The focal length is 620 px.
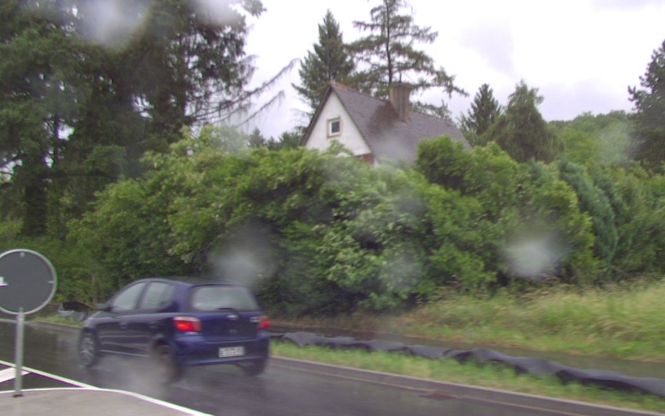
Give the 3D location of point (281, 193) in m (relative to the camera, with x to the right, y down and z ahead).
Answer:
(-1.23, -0.33, 15.65)

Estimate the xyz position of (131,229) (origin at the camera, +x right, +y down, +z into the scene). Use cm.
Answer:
(-604, 67, 1966)

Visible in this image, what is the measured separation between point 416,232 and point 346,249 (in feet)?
6.21

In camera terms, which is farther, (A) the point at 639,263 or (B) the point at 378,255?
(A) the point at 639,263

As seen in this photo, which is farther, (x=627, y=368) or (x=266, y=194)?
(x=266, y=194)

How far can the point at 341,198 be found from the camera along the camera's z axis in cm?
1455

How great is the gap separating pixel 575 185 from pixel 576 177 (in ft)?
1.49

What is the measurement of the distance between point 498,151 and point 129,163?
18.5 m

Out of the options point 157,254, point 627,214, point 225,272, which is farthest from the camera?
point 627,214

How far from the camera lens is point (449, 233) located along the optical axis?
46.0ft

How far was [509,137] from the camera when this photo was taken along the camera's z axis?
59510 mm

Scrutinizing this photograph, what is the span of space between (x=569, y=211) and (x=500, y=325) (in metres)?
5.01

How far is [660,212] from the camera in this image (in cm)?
2692

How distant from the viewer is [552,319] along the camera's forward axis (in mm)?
11851

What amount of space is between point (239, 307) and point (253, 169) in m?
8.99

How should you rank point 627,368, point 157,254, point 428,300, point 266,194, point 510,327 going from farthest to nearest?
point 157,254 → point 266,194 → point 428,300 → point 510,327 → point 627,368

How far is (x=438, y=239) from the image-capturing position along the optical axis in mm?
14160

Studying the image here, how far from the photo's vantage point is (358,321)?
14.1 meters

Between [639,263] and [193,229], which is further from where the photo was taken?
[639,263]

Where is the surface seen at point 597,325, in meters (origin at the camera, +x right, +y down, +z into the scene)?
(5.16, 2.20, 11.53)

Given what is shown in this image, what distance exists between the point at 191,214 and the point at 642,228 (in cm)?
1651

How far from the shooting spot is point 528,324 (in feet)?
39.6

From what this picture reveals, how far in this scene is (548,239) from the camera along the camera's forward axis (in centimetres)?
1570
